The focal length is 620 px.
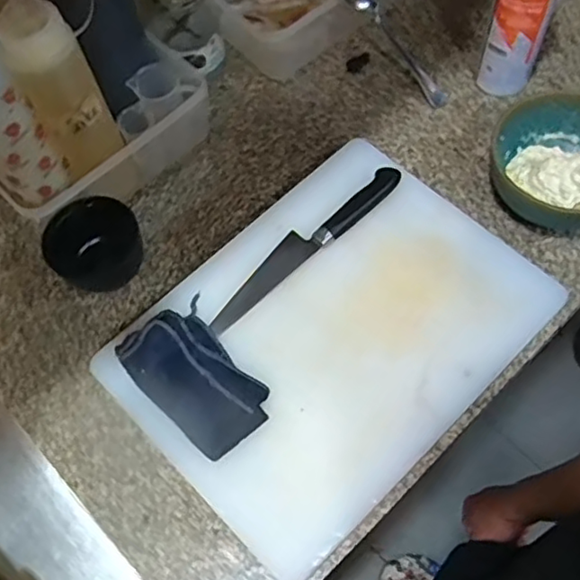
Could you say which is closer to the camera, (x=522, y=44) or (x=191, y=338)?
(x=191, y=338)

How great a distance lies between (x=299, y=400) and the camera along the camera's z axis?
1.936 feet

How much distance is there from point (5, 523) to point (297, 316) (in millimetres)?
354

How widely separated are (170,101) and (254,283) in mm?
235

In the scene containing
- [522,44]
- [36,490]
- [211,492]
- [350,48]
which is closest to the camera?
[211,492]

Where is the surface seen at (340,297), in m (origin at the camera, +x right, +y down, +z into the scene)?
(0.052, 0.009, 0.638)

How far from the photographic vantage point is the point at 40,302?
0.69 metres

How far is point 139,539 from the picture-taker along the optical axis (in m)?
0.56

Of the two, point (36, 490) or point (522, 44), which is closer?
point (36, 490)

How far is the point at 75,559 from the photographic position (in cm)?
58.3

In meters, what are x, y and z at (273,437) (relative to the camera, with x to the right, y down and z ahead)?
(-0.015, 0.140, 0.573)

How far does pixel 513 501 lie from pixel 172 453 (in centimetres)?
36.1

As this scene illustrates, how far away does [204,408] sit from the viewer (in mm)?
581

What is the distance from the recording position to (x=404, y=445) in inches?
22.29

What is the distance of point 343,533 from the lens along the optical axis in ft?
1.76

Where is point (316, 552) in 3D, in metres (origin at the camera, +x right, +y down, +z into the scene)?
(0.023, 0.233, 0.531)

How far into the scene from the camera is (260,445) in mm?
571

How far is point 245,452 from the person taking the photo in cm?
56.8

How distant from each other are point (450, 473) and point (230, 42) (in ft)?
3.76

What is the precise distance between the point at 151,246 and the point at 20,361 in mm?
187

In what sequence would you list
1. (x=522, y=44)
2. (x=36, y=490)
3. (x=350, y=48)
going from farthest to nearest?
(x=350, y=48) > (x=522, y=44) > (x=36, y=490)

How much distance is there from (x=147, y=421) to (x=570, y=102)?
0.56 metres

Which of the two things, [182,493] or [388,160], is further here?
[388,160]
